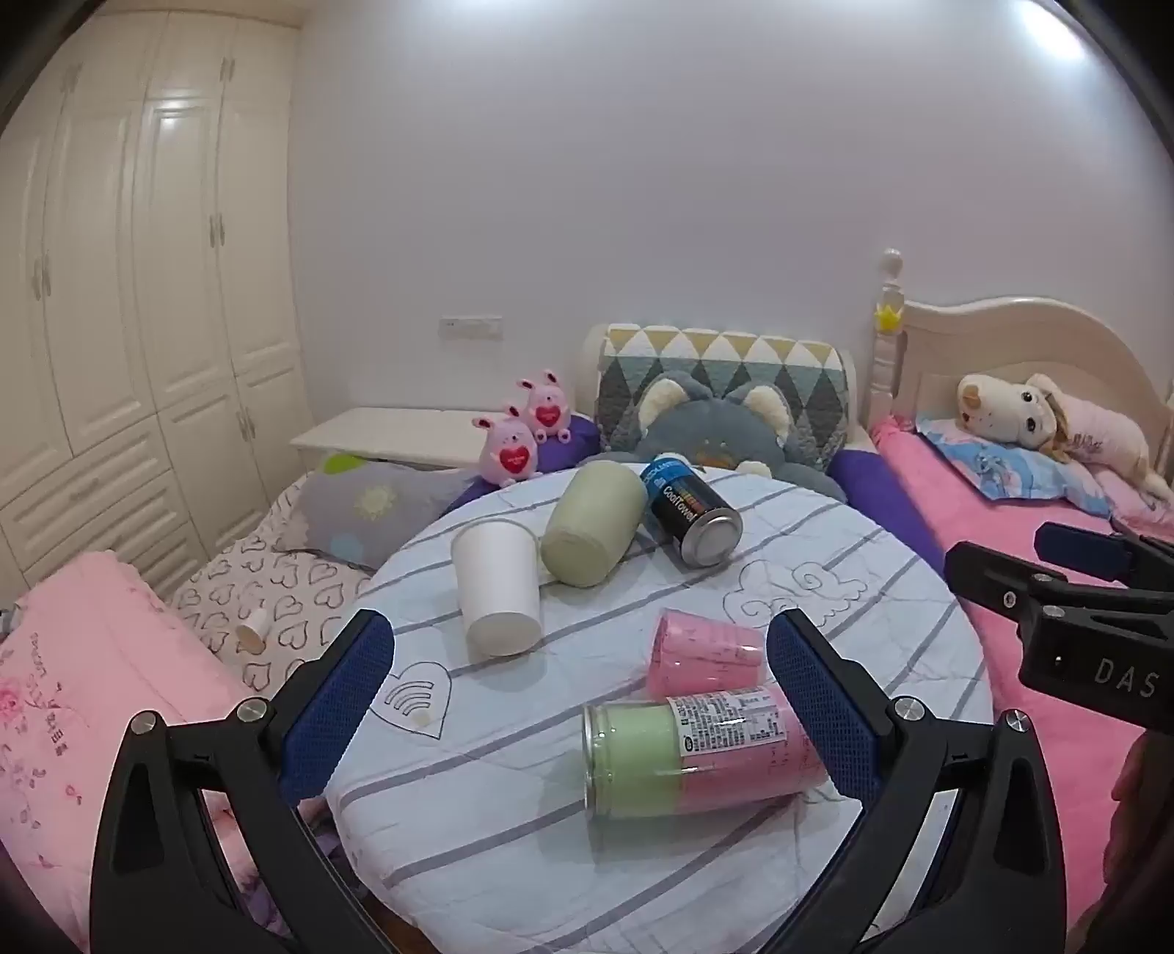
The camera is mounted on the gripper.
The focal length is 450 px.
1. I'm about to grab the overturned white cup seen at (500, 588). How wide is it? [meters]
Approximately 0.062 meters
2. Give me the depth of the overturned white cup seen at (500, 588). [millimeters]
Approximately 302 millimeters
